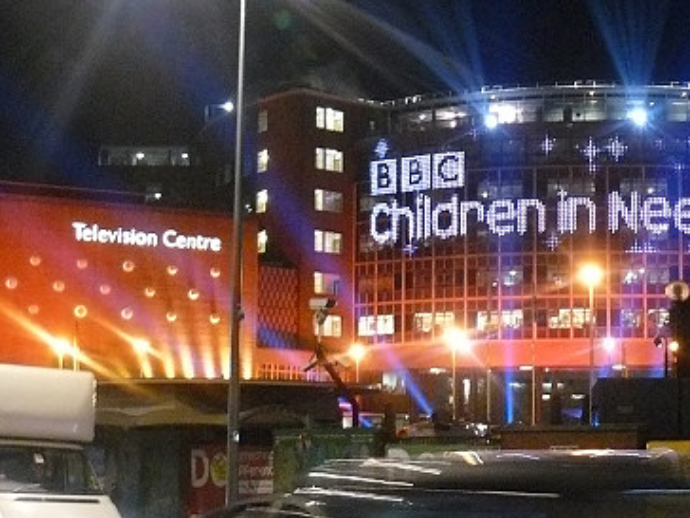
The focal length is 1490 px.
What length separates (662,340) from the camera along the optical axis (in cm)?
4827

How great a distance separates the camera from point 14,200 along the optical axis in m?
72.3

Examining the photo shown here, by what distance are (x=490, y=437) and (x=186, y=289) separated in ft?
157

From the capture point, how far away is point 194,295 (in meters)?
77.0

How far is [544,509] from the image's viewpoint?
8157 mm

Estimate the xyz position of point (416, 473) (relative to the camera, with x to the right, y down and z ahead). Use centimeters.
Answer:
(42, 128, 888)

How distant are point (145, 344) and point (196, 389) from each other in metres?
16.7

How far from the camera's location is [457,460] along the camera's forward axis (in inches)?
348

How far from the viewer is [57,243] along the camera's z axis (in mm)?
72884

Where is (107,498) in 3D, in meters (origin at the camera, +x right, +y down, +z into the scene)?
(-3.33, 3.36, 21.45)

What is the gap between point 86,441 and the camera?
22.4 metres

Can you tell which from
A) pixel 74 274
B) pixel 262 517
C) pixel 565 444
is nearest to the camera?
pixel 262 517

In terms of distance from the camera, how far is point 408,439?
2837 centimetres

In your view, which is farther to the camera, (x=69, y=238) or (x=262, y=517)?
(x=69, y=238)

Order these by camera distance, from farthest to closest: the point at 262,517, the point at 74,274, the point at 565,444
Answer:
the point at 74,274, the point at 565,444, the point at 262,517

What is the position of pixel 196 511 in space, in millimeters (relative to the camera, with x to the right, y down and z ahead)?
(-3006, 5138, 30855)

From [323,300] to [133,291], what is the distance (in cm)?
4662

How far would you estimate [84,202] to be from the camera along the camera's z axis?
7466 centimetres

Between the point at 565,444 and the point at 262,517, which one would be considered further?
the point at 565,444

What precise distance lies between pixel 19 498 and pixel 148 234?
2206 inches

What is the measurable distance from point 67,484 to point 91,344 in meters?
52.6

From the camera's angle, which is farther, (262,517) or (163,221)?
(163,221)

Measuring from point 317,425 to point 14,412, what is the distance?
1350 centimetres
